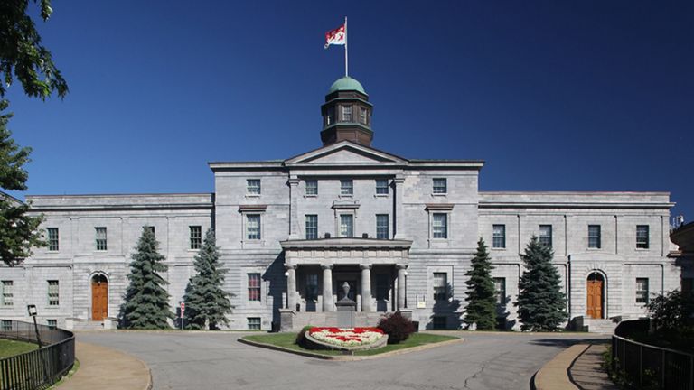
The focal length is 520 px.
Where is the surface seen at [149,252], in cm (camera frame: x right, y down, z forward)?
(-1565, 455, 4141)

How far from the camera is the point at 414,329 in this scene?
30375 mm

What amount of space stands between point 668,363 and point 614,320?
98.2 ft

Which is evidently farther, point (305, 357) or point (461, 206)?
point (461, 206)

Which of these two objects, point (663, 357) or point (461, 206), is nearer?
point (663, 357)

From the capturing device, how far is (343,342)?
2377 centimetres

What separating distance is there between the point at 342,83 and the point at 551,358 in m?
32.5

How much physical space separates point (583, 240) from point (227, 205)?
1197 inches

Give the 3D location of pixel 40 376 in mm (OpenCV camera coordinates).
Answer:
(-8890, 5276, 15141)

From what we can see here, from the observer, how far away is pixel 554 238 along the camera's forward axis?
4444cm

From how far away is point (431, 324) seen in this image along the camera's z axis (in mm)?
42469

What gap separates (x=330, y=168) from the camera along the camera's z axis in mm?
43562

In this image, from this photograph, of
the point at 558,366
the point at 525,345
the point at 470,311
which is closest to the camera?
the point at 558,366

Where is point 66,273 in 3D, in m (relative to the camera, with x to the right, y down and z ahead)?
(-24.10, 6.79, 44.88)

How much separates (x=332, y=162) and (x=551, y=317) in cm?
2081

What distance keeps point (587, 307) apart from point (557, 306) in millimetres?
6092

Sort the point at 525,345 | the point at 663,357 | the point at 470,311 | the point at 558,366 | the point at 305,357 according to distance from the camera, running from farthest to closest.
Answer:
1. the point at 470,311
2. the point at 525,345
3. the point at 305,357
4. the point at 558,366
5. the point at 663,357

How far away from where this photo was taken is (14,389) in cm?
1385

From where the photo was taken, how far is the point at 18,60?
429 inches

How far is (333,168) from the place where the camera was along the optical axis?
43.6 m

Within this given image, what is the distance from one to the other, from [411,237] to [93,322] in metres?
26.3

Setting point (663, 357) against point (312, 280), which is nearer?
point (663, 357)

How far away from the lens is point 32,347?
25797 millimetres
